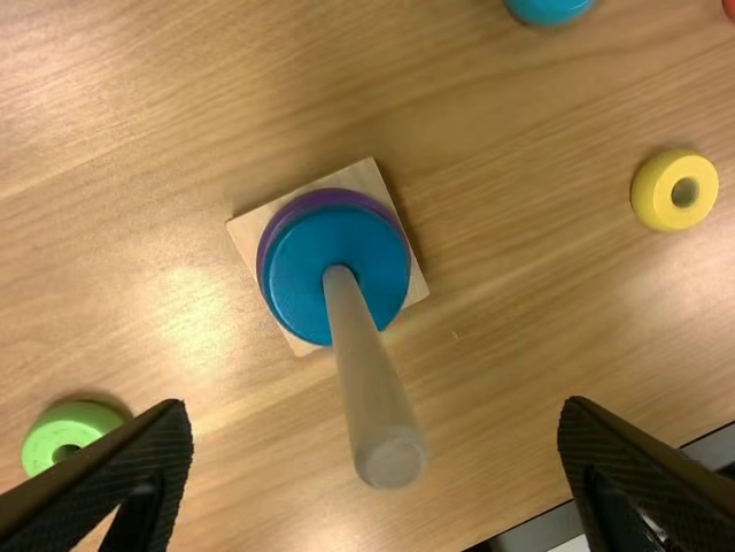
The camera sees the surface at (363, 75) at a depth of 24 cm.
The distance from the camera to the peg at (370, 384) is 10 cm.
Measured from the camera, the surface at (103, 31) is 21 cm away.
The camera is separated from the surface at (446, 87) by 25 cm.
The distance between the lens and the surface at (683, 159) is 26 cm.
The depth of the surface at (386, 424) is 8 cm.
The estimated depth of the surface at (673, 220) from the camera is 27 cm.
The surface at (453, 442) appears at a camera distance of 31 cm.
